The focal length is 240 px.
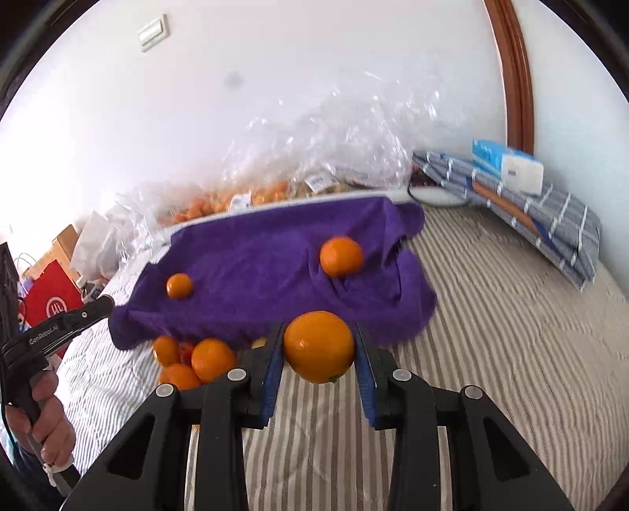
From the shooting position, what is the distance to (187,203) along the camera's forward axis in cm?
46.7

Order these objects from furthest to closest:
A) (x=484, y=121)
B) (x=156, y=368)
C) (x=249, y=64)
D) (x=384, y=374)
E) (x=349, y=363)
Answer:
(x=484, y=121), (x=249, y=64), (x=156, y=368), (x=349, y=363), (x=384, y=374)

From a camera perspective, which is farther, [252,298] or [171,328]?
[252,298]

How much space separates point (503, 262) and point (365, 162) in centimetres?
25.2

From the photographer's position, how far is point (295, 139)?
422 mm

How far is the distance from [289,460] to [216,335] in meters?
0.12

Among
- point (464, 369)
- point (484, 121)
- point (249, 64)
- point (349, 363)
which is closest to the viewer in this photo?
point (349, 363)

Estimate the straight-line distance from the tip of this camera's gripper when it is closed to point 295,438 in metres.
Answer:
0.09

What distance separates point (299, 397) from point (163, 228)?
0.42m

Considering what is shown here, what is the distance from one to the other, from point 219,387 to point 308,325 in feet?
0.16

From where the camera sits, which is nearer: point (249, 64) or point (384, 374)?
point (384, 374)

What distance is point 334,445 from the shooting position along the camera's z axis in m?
0.13

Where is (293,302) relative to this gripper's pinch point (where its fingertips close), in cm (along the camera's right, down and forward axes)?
(-2.6, -0.2, 10.8)

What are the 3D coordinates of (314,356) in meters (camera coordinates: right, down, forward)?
(-0.002, 0.038, 0.097)

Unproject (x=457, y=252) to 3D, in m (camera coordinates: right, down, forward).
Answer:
(0.164, -0.017, 0.254)

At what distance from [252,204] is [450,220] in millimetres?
331

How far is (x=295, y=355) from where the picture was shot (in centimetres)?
10.0

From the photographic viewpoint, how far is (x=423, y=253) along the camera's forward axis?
26.5cm

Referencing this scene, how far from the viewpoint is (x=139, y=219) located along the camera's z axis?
39.4cm

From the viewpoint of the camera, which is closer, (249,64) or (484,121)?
(249,64)

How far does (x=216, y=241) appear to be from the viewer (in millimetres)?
361

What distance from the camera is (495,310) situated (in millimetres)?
180

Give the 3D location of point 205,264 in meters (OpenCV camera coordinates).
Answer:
(-0.166, -0.003, 0.328)

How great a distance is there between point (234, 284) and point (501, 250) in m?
0.33

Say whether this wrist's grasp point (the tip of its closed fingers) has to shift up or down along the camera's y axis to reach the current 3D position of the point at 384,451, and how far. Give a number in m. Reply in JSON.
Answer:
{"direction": "down", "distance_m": 0.084}

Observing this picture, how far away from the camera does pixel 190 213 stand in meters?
0.45

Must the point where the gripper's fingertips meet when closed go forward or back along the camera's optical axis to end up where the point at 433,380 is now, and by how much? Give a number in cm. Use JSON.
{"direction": "forward", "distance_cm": 2.3}
